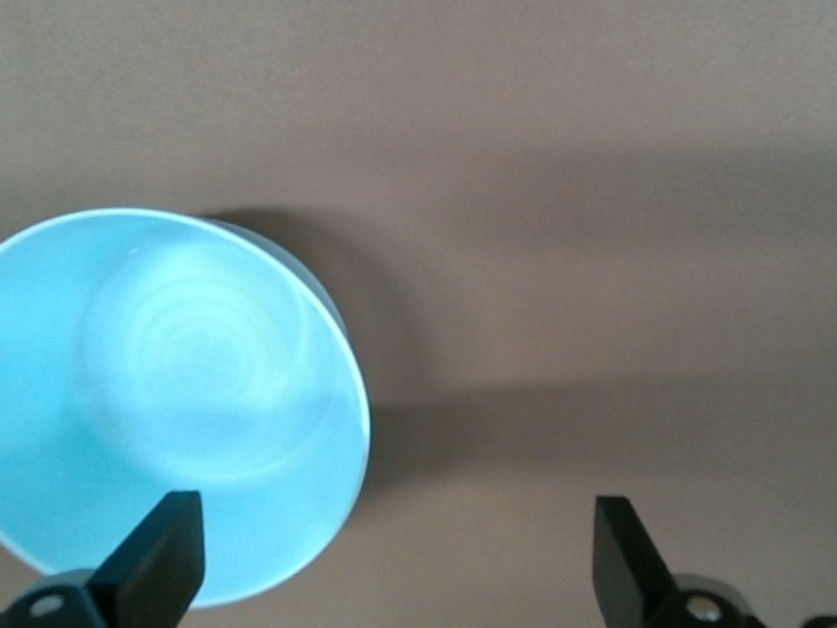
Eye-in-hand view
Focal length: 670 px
Prompt: For the hand to aim right at the light blue bowl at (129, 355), up or down according to its camera?
Response: up

Prompt: lateral offset of the light blue bowl from the end effector's fingertips.
Response: left 9.5 cm

Prompt: Estimate the distance between the camera and the light blue bowl.
Response: roughly 21.9 cm

